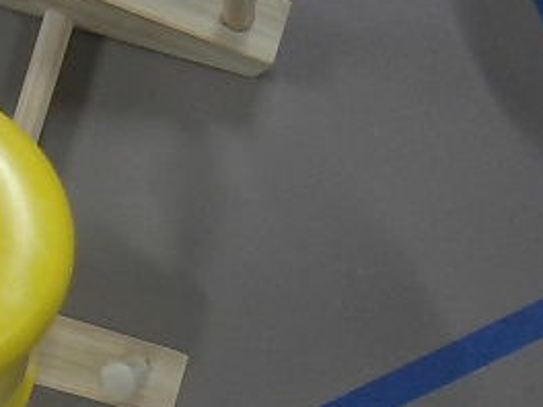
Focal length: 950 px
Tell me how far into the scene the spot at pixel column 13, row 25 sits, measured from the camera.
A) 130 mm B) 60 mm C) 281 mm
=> C)
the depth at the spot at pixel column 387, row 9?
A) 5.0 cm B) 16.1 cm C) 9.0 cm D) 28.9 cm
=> D)
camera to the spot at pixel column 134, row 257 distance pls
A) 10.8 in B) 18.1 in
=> A)
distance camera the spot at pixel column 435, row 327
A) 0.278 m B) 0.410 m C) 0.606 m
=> A)
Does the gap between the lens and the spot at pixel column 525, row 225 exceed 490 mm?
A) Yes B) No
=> B)
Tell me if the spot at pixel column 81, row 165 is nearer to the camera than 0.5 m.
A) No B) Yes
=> B)
